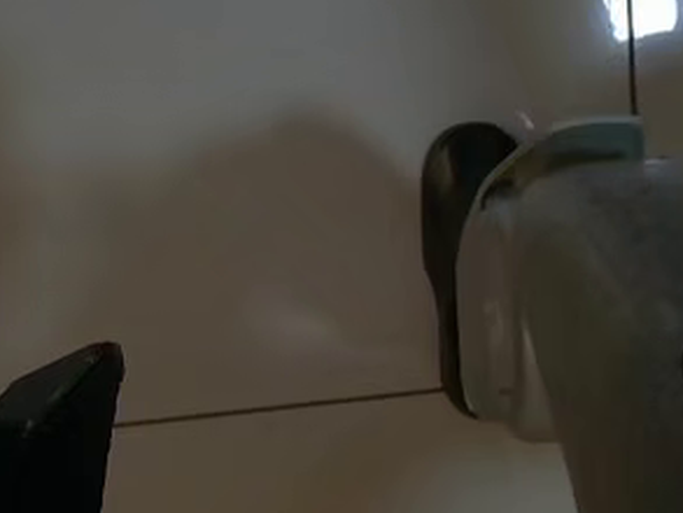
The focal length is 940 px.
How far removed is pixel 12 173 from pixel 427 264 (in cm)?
25.1

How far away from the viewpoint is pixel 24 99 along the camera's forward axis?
542 mm

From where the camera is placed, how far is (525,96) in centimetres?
54.7

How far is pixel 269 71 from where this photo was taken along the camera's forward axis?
0.54 meters

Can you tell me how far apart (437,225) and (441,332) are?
0.223ft

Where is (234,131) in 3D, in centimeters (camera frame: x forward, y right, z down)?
(55.1, -6.3, -7.3)

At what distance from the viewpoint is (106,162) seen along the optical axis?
553 millimetres

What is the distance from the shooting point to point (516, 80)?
1.788ft

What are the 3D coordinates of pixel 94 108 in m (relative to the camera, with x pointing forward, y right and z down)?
(0.546, -0.144, -0.086)

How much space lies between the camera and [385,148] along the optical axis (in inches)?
21.78

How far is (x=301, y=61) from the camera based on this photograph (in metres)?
0.54

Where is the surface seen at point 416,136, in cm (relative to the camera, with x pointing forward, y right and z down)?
(55.1, 4.4, -7.0)

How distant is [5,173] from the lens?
55.1 cm

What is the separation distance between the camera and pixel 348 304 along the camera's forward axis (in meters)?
0.57

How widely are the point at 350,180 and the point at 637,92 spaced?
0.574 ft
